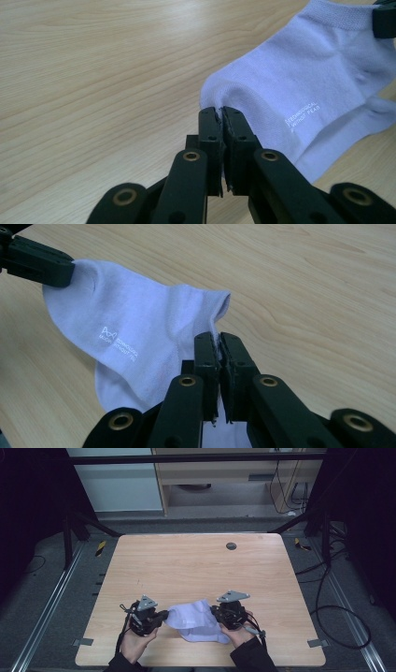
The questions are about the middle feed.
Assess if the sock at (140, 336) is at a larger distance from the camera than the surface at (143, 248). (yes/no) no
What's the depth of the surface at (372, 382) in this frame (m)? roughly 0.177 m
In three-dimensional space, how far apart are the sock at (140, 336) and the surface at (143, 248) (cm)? roughly 19.6 cm
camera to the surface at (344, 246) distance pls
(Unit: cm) roughly 26.7 cm
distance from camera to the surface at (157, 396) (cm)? roughly 11.3 cm
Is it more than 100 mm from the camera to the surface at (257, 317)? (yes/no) yes
